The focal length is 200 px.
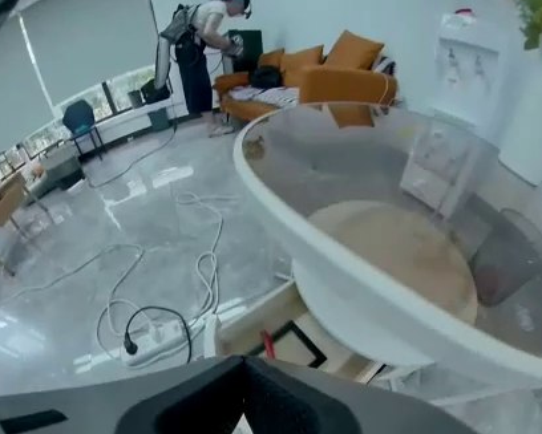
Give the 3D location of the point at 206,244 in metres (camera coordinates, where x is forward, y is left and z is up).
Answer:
(0.739, 0.246, -0.103)

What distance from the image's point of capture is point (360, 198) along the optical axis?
57.5 cm

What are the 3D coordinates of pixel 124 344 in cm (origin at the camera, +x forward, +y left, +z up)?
(37.3, 38.4, -32.2)

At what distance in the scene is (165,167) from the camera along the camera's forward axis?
1.404m

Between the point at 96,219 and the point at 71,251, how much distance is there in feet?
0.851

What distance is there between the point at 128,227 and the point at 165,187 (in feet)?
1.214

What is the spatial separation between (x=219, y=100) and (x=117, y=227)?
174.8 cm

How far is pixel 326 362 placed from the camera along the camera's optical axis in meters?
0.329

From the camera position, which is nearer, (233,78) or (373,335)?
(373,335)

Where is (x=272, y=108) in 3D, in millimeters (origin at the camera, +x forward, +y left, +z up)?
(1182, -22, 655)

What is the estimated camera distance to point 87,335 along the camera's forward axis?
0.425 m

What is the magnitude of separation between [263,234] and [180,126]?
8.272 feet

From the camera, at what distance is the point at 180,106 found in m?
2.681

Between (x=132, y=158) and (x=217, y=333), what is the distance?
209.2cm

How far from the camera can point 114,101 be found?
2306 mm

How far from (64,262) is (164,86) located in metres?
2.749

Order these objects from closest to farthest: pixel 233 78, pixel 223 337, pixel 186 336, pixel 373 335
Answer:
pixel 373 335
pixel 223 337
pixel 186 336
pixel 233 78

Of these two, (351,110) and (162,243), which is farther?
(162,243)

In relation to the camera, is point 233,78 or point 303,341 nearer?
point 303,341

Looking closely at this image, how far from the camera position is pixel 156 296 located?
0.558m

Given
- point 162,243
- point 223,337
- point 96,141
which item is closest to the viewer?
point 223,337

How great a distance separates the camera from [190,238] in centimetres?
77.2

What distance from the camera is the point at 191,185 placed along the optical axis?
1.131 metres
